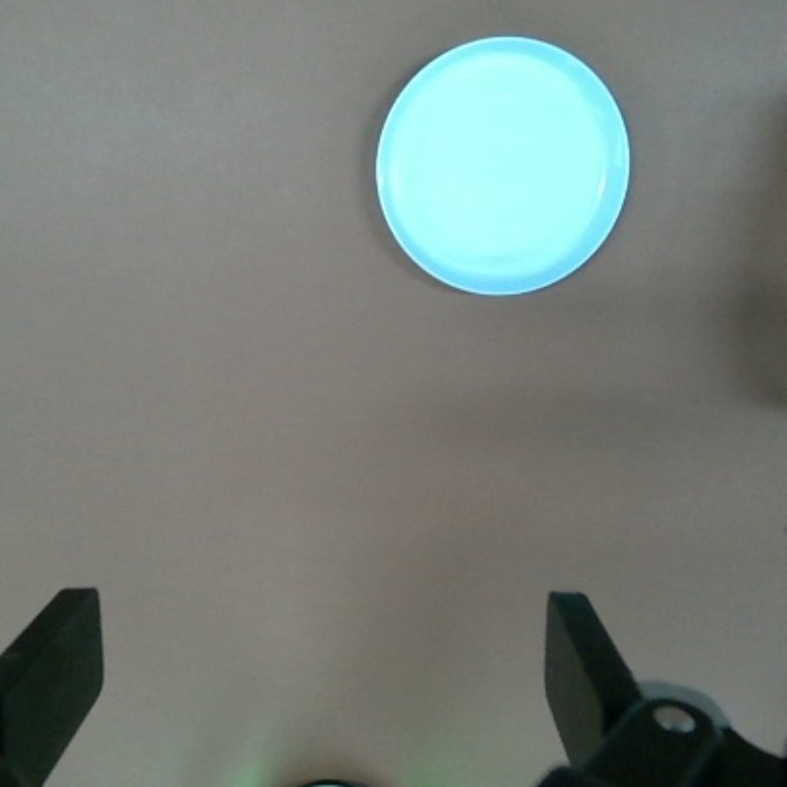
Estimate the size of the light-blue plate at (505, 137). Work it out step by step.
Actual size: about 18.4 cm
Edge pixels: (502, 37), (502, 293)
Apparent size = 293 - 37 = 256 px
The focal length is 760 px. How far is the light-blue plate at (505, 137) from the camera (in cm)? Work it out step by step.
Depth = focal length * actual size / apparent size = 760 * 18.4 / 256 = 54.6 cm
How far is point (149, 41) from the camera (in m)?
0.556
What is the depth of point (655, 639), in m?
0.652
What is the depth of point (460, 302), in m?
0.593
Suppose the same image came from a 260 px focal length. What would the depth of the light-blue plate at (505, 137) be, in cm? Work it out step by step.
Depth = focal length * actual size / apparent size = 260 * 18.4 / 256 = 18.7 cm
